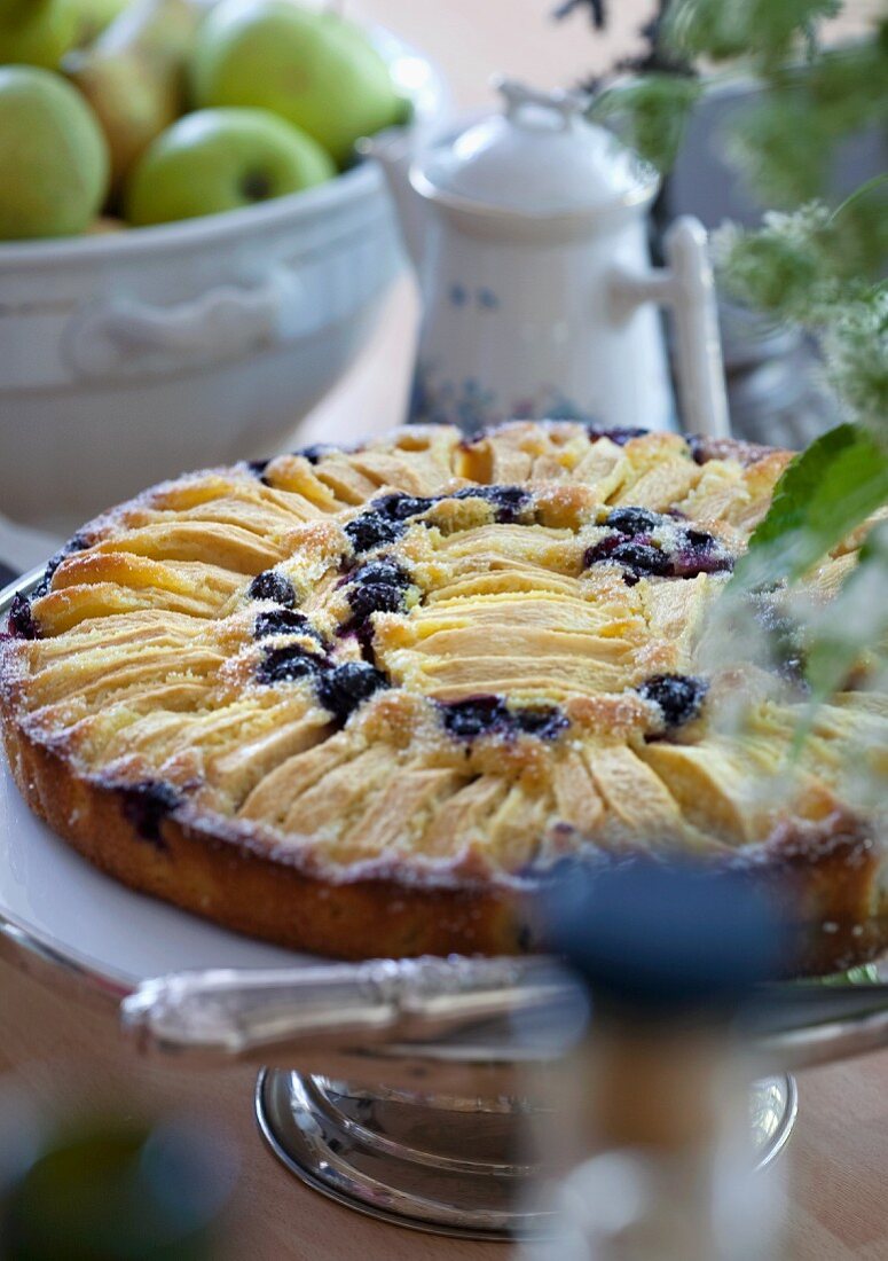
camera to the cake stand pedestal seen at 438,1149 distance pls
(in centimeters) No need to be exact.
The depth is 75 centimeters.
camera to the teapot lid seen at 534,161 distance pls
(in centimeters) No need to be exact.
The depth is 102 centimeters.
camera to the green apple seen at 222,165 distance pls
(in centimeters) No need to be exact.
The depth is 108 centimeters.
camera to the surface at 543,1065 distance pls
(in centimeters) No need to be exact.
The depth is 65 centimeters.
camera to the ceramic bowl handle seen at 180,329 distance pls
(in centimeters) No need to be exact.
The depth is 105 centimeters.
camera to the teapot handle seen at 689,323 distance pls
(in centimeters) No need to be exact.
The depth is 102 centimeters.
